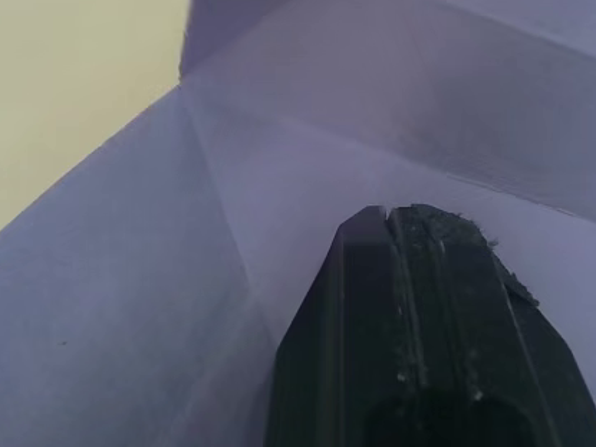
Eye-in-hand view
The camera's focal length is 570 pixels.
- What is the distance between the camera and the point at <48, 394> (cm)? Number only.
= 7.8
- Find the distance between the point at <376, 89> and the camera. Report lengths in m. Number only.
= 0.103
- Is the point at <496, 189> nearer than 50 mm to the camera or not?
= no
